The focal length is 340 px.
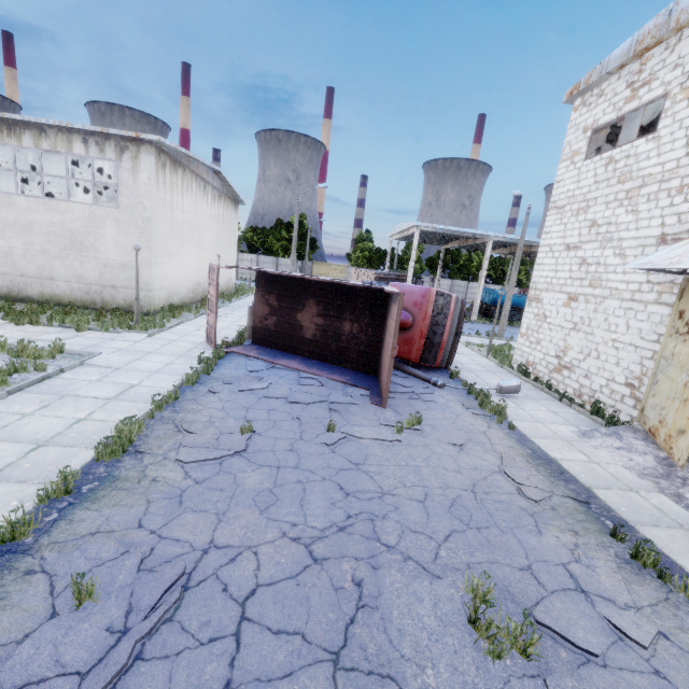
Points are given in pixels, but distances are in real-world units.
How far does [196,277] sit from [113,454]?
1900 cm

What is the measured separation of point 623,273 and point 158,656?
44.3 feet

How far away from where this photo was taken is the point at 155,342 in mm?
12789

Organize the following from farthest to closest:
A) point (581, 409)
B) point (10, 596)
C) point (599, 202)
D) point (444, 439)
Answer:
point (599, 202), point (581, 409), point (444, 439), point (10, 596)

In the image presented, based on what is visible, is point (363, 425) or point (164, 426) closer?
point (164, 426)

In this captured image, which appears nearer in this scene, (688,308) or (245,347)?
(688,308)

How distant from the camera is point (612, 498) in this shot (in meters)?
6.43

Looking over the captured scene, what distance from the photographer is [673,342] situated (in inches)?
338

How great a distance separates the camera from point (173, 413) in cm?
757

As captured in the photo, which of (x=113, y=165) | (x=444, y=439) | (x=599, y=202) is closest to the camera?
(x=444, y=439)

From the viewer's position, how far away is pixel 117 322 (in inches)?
565

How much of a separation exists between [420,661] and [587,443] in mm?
7725

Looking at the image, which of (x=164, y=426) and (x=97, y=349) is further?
(x=97, y=349)

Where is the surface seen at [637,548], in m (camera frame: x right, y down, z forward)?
(4.18, 2.91, 4.91)

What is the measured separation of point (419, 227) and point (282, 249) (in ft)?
83.4

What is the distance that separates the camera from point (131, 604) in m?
3.50

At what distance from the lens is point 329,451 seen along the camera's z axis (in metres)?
6.84

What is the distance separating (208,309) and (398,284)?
7.29 metres

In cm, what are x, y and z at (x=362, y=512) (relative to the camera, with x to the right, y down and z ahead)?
(27, 256, 523)

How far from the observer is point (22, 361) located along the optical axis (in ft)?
28.0

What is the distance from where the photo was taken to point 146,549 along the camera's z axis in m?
4.14

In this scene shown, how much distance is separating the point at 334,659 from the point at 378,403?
20.7ft

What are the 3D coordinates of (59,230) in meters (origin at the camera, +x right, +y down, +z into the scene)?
(-13.21, -5.27, 15.98)
